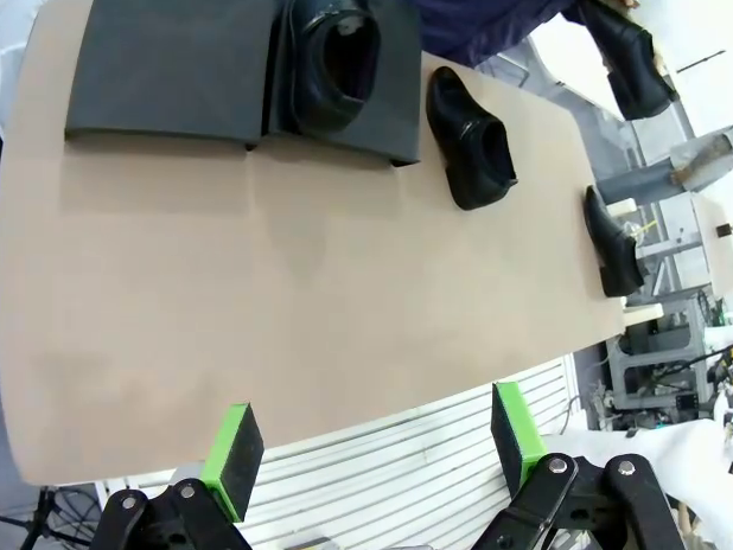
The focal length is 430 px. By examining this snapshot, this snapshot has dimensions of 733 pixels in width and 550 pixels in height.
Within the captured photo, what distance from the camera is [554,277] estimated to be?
79.7cm

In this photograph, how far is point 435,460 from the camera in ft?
2.38

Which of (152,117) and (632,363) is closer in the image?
(152,117)

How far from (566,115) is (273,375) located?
0.98 meters

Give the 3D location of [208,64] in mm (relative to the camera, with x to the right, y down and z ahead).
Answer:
(-169, -225, 399)

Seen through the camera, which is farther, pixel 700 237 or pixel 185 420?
pixel 700 237

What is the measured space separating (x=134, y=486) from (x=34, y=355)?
244 mm

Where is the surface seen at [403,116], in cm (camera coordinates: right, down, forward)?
(5.0, -21.2, 54.8)

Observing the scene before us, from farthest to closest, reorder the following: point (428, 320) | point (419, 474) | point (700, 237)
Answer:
point (700, 237), point (419, 474), point (428, 320)

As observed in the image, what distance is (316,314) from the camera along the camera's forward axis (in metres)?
0.51

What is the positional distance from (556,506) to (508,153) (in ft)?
2.14

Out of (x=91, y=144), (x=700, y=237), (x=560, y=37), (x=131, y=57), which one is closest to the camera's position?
(x=131, y=57)

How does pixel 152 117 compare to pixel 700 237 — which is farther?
pixel 700 237

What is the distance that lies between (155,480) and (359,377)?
31.3 centimetres

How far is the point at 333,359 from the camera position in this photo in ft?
1.67

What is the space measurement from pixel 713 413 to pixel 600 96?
185.1 centimetres

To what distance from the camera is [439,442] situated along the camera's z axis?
737 mm

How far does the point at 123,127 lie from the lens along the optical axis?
354 mm

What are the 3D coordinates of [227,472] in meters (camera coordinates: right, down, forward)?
(-0.041, 0.057, 0.111)

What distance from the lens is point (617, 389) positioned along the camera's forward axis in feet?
7.90

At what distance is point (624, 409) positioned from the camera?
2411mm

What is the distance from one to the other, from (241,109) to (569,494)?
45.0 cm

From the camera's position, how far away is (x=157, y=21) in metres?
0.36
